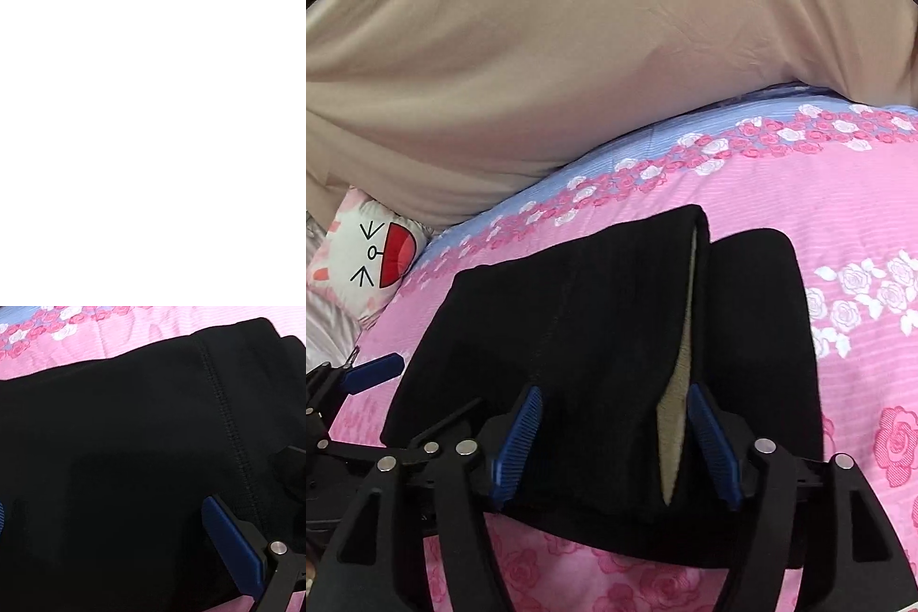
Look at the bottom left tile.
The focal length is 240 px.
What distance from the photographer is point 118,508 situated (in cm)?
13.8

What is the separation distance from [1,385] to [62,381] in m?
0.070

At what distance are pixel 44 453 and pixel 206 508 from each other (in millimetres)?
110

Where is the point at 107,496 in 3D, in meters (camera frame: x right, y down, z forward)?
(-0.026, 0.022, 0.141)

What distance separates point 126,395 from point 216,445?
7.1 cm

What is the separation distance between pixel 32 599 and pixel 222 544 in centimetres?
11.2

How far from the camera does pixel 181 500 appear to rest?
0.136m

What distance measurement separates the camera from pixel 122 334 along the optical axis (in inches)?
10.36

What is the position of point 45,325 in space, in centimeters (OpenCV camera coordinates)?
(-15.6, -20.1, 30.0)

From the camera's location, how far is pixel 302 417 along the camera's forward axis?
0.146 m

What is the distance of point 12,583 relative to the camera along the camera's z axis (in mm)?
120

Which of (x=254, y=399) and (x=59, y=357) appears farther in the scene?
(x=59, y=357)

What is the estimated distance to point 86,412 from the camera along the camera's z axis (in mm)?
163

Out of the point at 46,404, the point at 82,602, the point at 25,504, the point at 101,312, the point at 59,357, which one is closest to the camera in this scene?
the point at 82,602

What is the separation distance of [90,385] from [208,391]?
86 millimetres

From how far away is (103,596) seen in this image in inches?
4.67

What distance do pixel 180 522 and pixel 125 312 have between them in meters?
0.282

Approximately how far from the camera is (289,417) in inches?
5.78

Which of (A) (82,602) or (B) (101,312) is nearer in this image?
(A) (82,602)

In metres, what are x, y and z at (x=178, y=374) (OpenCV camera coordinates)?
(0.020, -0.059, 0.166)

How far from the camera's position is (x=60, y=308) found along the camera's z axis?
31.8cm

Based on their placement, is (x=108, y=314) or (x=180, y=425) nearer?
(x=180, y=425)

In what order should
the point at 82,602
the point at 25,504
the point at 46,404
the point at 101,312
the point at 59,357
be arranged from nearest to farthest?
the point at 82,602
the point at 25,504
the point at 46,404
the point at 59,357
the point at 101,312
